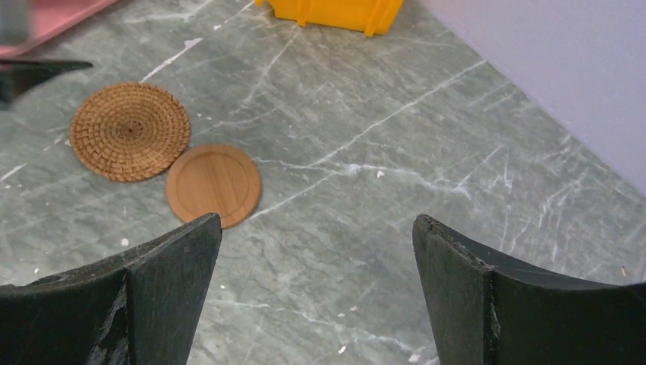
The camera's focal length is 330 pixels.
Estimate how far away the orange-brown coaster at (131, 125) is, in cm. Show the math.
True span ≈ 10.5 cm
Edge pixels: (91, 169), (168, 92)
Span in pixels = sqrt((168 - 91)^2 + (169 - 92)^2) = 109 px
Distance = focal length * true span / span in pixels = 330 * 10.5 / 109 = 31.8 cm
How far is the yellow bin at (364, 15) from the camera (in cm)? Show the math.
True span ≈ 13.9 cm
Edge pixels: (281, 18), (394, 18)
Span in pixels = 394 - 281 = 113 px
Distance = focal length * true span / span in pixels = 330 * 13.9 / 113 = 40.6 cm
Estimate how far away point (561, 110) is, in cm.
46.0
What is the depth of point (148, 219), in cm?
31.0
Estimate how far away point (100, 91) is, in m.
0.33
